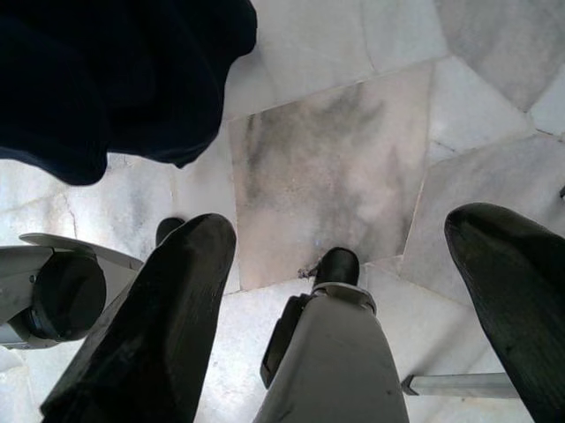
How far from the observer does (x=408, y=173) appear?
597 millimetres

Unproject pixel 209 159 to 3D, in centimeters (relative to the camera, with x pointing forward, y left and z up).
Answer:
(64.4, 13.4, 8.6)

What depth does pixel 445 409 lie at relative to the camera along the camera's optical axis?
600mm

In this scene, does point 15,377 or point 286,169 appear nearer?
point 286,169

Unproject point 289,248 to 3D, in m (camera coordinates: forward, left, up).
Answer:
(0.630, -0.009, -0.074)

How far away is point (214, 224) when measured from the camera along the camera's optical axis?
0.094 meters

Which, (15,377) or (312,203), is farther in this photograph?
(15,377)

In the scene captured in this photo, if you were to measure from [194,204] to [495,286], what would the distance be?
61.0 centimetres

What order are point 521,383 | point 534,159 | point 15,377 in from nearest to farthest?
point 521,383
point 534,159
point 15,377

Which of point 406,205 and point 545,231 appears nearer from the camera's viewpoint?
point 545,231

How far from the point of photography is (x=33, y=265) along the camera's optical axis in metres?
0.307

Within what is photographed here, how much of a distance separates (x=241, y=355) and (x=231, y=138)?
1.298 feet

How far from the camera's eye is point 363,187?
608 mm

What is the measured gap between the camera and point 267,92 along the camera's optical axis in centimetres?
62.7

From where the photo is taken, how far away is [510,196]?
576mm

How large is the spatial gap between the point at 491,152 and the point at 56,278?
2.037ft

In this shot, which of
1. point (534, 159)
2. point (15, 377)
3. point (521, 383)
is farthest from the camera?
point (15, 377)

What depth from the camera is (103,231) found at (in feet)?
2.241

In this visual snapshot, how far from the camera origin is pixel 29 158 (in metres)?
0.221

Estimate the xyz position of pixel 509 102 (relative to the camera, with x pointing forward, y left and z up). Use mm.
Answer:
(575, -366, 169)

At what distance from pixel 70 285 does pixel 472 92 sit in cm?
62.5

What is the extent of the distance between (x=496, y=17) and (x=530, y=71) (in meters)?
0.104

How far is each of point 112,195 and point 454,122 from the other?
2.049 ft
